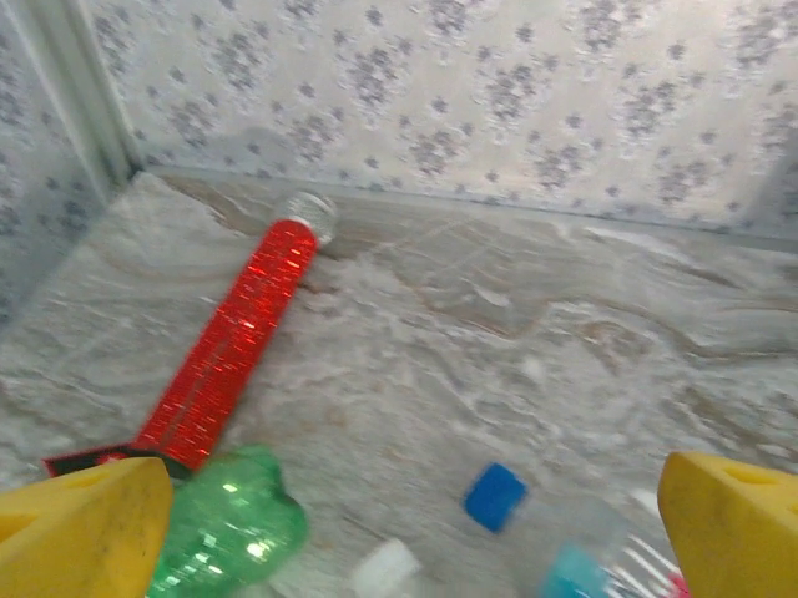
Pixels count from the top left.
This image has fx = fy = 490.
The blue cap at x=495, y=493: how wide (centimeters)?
Maybe 2.3 centimeters.

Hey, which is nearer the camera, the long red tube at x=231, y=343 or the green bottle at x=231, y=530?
the green bottle

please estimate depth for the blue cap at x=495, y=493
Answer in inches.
9.5 inches from the camera.

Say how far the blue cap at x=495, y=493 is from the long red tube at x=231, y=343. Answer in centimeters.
Looks like 17.4 centimeters.

